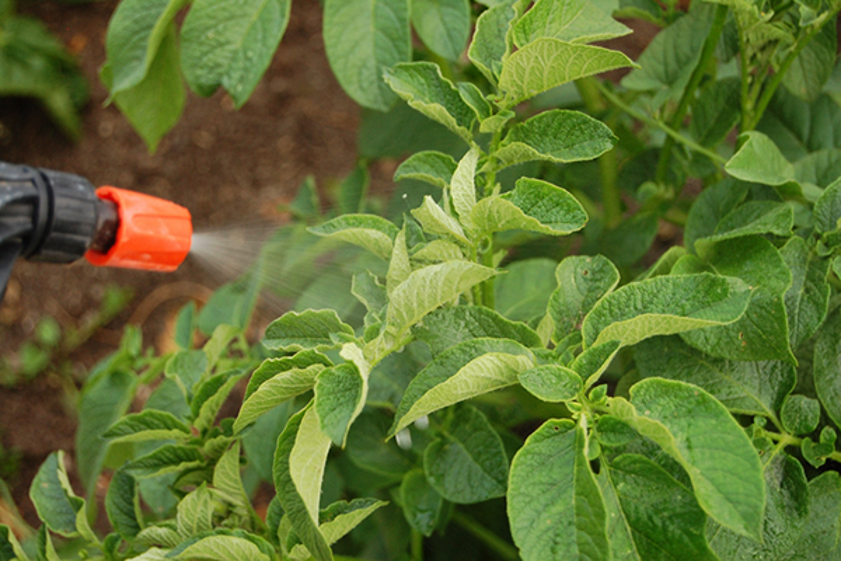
To grasp the orange spray nozzle, the gripper must open about 2.5 centimeters.
From where the picture was taken, the young pale leaf @ (665, 307) is about 30.4 centimeters away.
